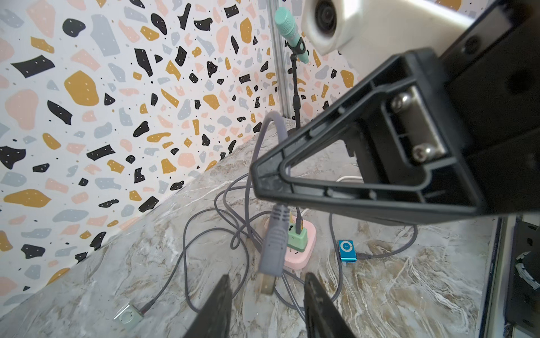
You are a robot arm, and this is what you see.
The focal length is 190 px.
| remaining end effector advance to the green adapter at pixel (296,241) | 8.0 in. |
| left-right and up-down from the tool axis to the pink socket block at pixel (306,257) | Right by 3.1 in, then down by 8.4 in. |
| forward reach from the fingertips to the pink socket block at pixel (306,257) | 7.9 in. |
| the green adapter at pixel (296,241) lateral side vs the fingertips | Right. |
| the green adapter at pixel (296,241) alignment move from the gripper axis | Right by 2.2 in, then down by 6.9 in. |
